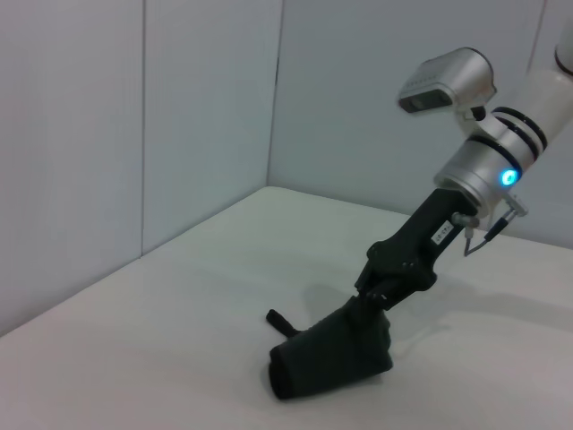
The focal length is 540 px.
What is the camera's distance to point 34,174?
0.493 meters

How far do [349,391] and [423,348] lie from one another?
0.116 meters

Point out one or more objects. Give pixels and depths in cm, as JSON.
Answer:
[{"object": "rag", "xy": [331, 357], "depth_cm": 47.0}]

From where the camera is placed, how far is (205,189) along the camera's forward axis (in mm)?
790

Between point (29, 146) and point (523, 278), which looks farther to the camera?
point (523, 278)

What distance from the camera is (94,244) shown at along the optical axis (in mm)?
590

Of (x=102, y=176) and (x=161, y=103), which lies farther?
(x=161, y=103)

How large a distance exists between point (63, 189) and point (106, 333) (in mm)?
144

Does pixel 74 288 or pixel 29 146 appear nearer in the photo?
pixel 29 146

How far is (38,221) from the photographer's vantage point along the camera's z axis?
51.1 cm

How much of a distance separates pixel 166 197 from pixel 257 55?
29.2 cm

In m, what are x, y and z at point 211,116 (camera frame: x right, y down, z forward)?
(-0.095, -0.140, 0.757)

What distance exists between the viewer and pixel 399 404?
18.38 inches

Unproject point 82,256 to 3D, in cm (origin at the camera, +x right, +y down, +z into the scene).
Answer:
(-20.8, 4.1, 57.8)

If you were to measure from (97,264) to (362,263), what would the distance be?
33.4 centimetres

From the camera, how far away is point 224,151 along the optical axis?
0.817 meters

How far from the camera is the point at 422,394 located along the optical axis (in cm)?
48.2

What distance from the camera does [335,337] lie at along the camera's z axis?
478mm
